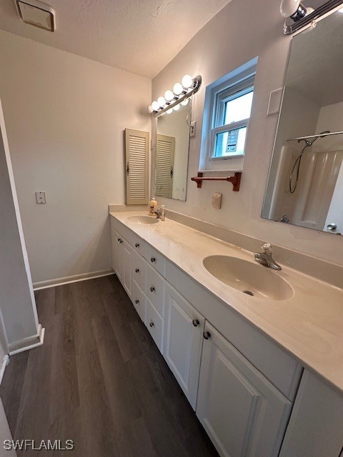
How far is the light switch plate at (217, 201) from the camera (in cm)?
131.4
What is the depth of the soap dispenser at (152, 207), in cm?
203.3
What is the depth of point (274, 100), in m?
0.941
